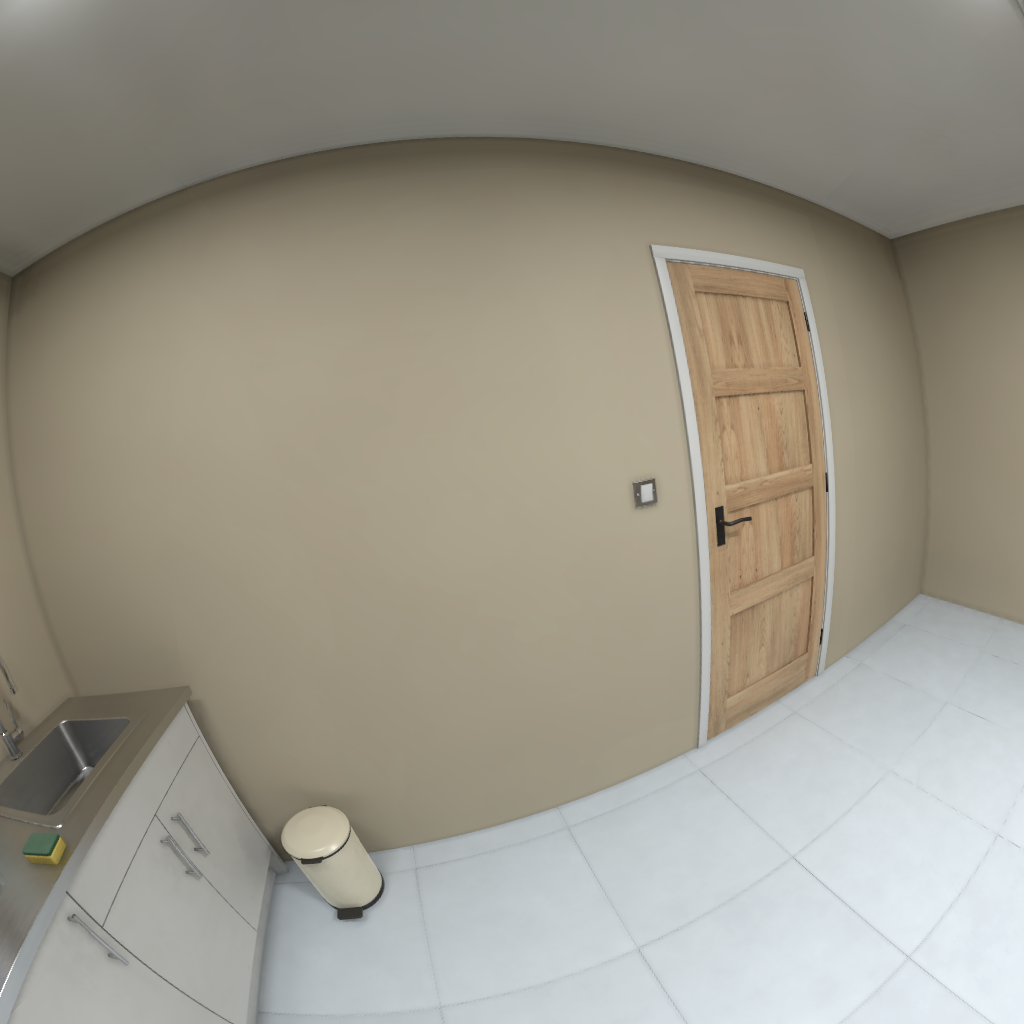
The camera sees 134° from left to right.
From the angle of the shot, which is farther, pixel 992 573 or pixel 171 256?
pixel 992 573

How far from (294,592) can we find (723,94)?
6.837 ft

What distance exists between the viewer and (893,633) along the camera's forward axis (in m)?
1.90

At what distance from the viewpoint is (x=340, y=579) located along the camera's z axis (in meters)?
1.18

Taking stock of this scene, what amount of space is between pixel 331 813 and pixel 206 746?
472 millimetres

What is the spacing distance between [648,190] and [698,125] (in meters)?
0.34

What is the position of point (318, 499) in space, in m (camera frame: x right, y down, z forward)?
(-0.537, -0.035, 1.133)

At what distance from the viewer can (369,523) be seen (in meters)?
1.18

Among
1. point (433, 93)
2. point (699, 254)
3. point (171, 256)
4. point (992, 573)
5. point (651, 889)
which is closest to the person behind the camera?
point (433, 93)

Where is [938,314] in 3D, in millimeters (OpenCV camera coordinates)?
(2701, -1251, 1614)

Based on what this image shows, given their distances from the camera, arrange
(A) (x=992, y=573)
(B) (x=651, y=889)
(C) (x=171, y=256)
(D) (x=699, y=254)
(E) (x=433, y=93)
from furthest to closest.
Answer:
(A) (x=992, y=573) → (D) (x=699, y=254) → (B) (x=651, y=889) → (C) (x=171, y=256) → (E) (x=433, y=93)

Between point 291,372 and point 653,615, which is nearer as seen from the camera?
point 291,372

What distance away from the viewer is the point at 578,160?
1186 mm

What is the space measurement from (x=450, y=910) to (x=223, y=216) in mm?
2357

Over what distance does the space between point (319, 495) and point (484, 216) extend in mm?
978

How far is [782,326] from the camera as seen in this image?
4.952 feet

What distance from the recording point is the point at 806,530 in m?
1.67

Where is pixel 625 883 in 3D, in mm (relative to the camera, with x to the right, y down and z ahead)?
(377, 1236, 1052)

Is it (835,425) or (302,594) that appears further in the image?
(835,425)

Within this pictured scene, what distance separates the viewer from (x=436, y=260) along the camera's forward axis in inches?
44.39

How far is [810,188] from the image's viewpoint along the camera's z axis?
1365 millimetres

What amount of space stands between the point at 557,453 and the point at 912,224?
282.6cm

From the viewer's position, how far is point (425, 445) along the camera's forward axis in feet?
3.92
